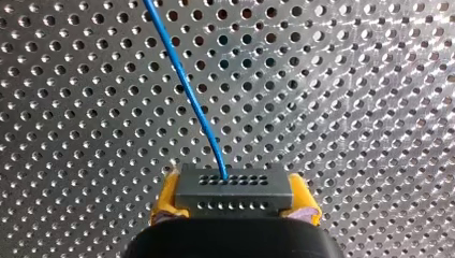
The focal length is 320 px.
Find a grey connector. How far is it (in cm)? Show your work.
Pixel: (233, 186)
Edges: (175, 190), (291, 190)
Span in the image = 291 - 175 = 116 px
True span: about 4.1 cm
Distance from the camera = focal length * true span / span in the image = 320 * 4.1 / 116 = 11.3 cm
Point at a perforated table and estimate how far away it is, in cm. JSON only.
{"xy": [348, 108], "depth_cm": 29.5}
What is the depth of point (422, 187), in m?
0.33
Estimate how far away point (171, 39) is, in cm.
27.2
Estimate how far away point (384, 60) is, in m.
0.28
